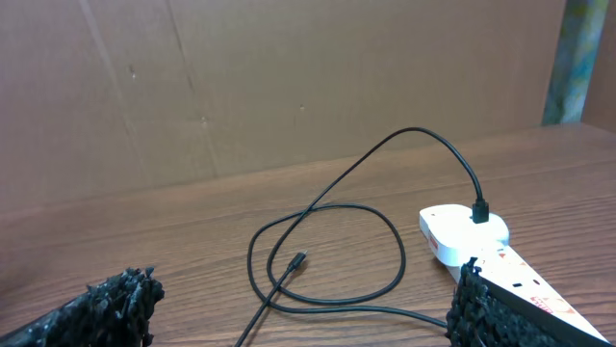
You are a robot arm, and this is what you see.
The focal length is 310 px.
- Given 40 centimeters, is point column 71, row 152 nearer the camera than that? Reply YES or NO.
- NO.
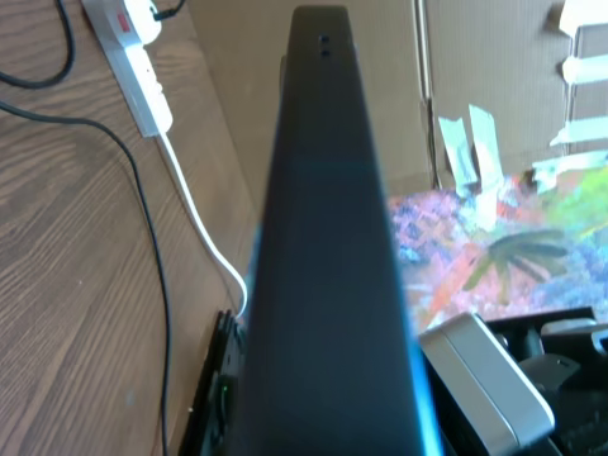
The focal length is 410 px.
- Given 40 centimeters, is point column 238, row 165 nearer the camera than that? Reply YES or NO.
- NO.
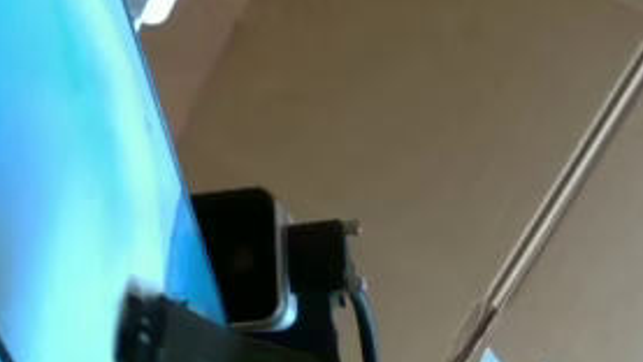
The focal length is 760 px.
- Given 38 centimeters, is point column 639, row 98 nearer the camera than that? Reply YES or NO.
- NO.
